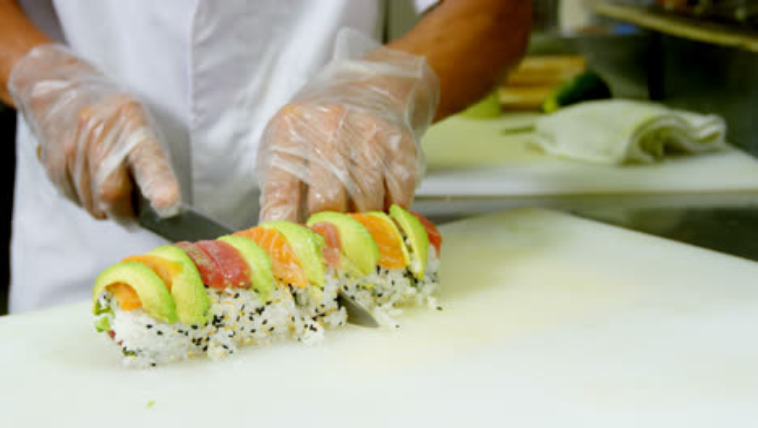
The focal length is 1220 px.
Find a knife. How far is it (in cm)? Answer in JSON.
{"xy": [211, 231], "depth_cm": 75.8}
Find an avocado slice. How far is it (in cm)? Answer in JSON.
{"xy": [140, 286], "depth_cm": 64.4}
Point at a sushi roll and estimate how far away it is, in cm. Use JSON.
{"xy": [264, 284], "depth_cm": 68.2}
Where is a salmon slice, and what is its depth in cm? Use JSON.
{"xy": [277, 255], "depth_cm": 69.1}
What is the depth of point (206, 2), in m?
0.864
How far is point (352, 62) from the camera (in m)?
0.818
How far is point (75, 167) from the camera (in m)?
0.821
